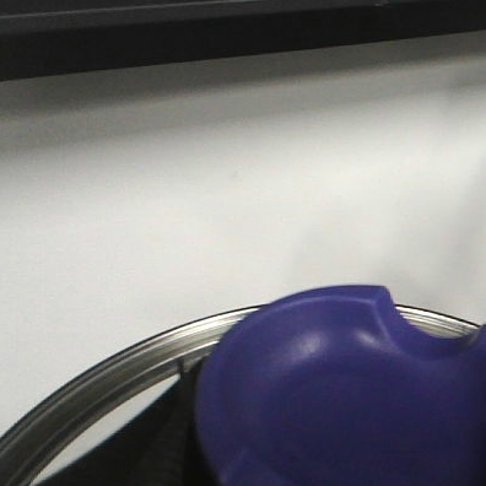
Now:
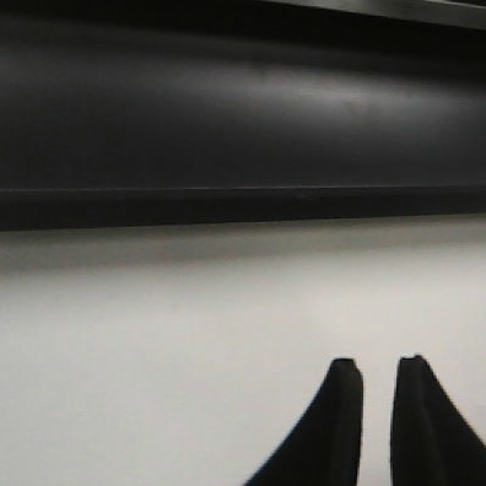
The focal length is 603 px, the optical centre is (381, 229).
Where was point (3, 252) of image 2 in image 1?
[18, 126]
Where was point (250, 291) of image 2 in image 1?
[318, 154]
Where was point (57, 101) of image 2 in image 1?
out of view
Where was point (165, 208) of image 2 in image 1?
[209, 31]
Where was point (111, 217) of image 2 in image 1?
[143, 51]
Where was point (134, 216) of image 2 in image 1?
[172, 47]
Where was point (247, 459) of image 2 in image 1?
hidden
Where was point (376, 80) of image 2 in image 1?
out of view
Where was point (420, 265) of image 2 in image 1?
out of view
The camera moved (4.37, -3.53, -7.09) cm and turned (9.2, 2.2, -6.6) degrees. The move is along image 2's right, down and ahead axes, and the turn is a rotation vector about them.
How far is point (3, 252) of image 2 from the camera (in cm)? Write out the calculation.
Match in image 1: (18, 126)
Lens distortion: small
Corrected for the turn = (18, 126) rotated by (-9.2, -2.2, 6.6) degrees = (2, 180)
Parallax in y = 180 - 252 = -72 px
Pixels from centre = 180 - 229 = -49 px
Depth = (focal length * move down - pixels from centre * move ahead) / parallax = (603 * (-3.53) - (-49) * (-7.09)) / (-72) = (-2128.59 - 347.41) / (-72) = -2476 / (-72) = 34.4 cm
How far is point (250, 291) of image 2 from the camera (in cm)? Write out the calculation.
Match in image 1: (318, 154)
Lens distortion: small
Corrected for the turn = (318, 154) rotated by (-9.2, -2.2, 6.6) degrees = (299, 243)
Parallax in x = 299 - 250 = 49 px
Pixels from centre = 299 - 381 = -82 px
Depth = (focal length * move right - pixels from centre * move ahead) / parallax = (603 * 4.37 - (-82) * (-7.09)) / 49 = (2635.11 - 581.38) / 49 = 2053.73 / 49 = 41.9 cm
